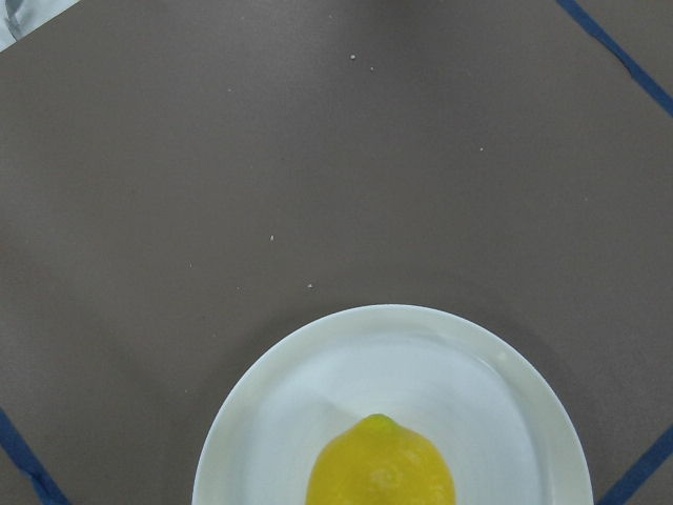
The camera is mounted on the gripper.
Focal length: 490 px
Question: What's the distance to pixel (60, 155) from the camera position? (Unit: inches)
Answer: Approximately 10.5 inches.

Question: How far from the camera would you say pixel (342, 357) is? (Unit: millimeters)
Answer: Approximately 249 millimeters.

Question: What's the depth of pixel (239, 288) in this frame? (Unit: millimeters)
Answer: Approximately 255 millimeters.

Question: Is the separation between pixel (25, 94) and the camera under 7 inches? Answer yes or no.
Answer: No.

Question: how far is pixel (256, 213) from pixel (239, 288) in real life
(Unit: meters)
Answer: Approximately 0.042 meters.

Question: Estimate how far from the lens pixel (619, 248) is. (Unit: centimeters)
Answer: Approximately 27.1 centimeters.

